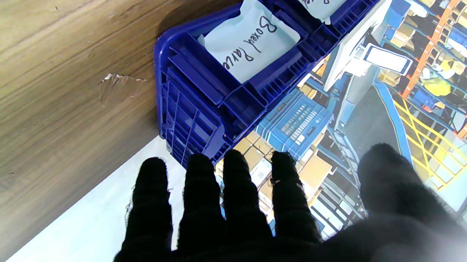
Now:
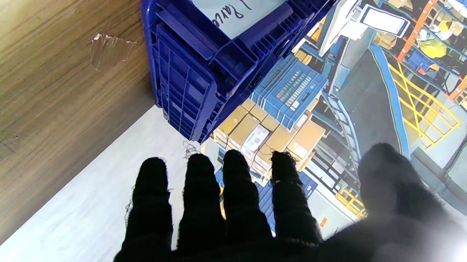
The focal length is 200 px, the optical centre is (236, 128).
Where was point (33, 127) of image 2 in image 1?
[31, 163]
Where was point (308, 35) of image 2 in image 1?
[313, 71]
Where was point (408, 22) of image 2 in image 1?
[410, 60]
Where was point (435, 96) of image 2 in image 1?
[443, 135]
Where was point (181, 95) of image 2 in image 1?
[186, 133]
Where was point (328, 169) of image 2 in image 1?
[335, 209]
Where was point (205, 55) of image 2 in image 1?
[215, 100]
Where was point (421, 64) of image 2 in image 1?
[427, 102]
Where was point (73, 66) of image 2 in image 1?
[80, 104]
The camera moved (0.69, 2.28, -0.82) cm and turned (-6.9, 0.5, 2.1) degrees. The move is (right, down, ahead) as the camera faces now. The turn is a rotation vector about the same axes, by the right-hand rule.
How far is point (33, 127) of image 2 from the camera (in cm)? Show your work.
Match in image 1: (31, 163)
Lens distortion: too large to triangulate
Depth ≈ 23.2 cm
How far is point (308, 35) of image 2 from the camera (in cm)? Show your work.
Match in image 1: (313, 71)
Lens distortion: small
With the camera's turn undone = (313, 71) rotated by (6.9, -0.5, -2.1) degrees = (312, 41)
Disparity in y = 41 − 35 = 6 px, too small to triangulate
Depth ≈ 62.6 cm
